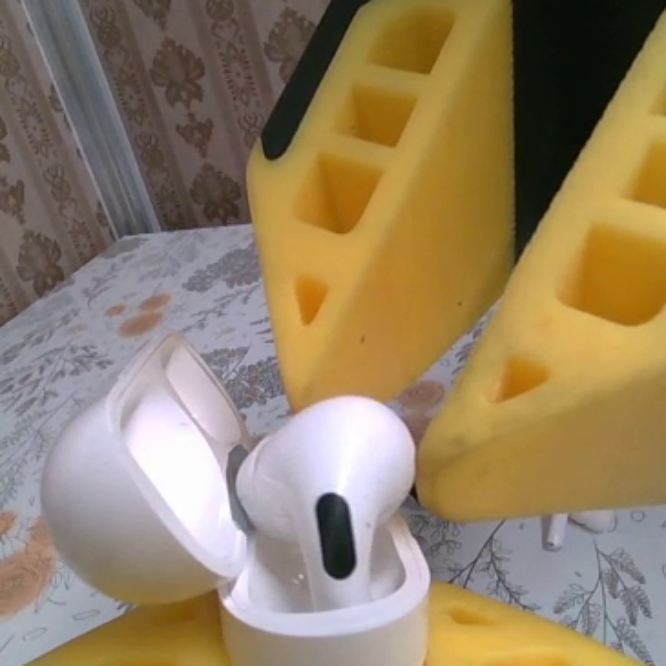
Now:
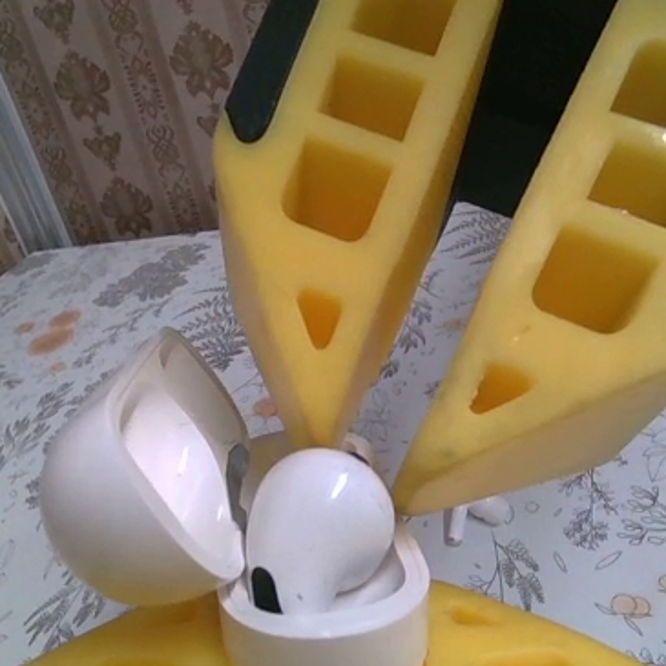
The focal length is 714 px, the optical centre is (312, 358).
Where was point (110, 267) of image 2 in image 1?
[198, 252]
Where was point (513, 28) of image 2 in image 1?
moved
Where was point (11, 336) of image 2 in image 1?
[103, 318]
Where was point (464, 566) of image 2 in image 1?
[563, 573]
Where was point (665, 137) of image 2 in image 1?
moved
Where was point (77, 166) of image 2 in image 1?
[169, 153]
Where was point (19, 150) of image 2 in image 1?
[114, 136]
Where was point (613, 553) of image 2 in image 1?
out of view
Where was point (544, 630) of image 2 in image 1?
on the gripper
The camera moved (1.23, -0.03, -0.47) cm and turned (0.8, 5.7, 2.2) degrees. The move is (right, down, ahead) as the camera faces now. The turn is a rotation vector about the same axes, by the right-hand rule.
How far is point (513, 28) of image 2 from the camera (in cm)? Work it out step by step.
In image 1: it moved, so can't triangulate
Depth by eye ~ 11.2 cm
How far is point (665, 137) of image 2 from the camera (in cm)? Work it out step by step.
In image 1: it moved, so can't triangulate
Depth by eye ~ 7.6 cm
